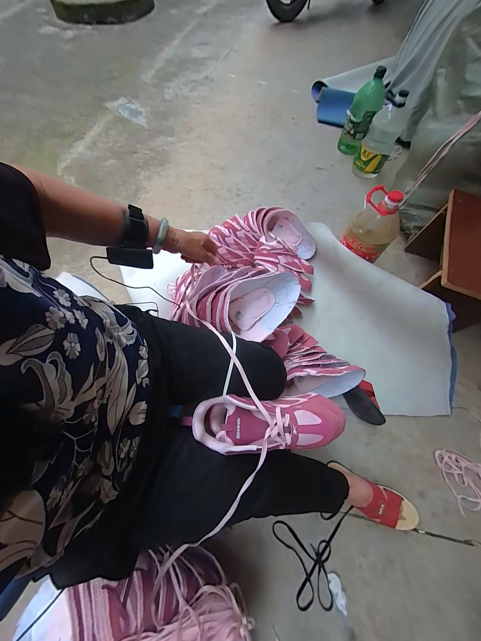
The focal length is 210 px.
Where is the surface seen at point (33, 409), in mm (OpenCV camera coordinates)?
(-168, 72, 173)

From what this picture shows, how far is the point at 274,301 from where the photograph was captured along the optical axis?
23.57 inches

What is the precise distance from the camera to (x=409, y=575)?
55.4cm

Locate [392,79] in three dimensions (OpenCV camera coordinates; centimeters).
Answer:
(103.8, -164.8, 146.6)

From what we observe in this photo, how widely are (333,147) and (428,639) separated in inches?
77.57

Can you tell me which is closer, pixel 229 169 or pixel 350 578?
pixel 350 578

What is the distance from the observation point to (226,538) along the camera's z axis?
23.75 inches

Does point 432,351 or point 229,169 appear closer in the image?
point 432,351

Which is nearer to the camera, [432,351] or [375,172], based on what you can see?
[432,351]

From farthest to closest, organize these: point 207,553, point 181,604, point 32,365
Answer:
point 207,553 → point 181,604 → point 32,365

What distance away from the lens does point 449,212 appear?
789mm

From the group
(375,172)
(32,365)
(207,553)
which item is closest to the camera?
(32,365)

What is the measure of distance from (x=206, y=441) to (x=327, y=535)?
53.9 centimetres

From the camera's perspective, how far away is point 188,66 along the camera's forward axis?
1.636 metres

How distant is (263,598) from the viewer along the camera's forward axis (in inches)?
21.94

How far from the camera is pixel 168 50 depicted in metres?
1.729

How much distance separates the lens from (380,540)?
59.3 cm

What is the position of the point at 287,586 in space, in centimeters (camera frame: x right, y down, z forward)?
(12.4, 70.1, 56.3)

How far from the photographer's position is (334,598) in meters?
0.542

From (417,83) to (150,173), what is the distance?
159.5 cm

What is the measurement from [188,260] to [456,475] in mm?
984

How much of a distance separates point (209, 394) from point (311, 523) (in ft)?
1.810

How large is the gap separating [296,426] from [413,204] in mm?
1107
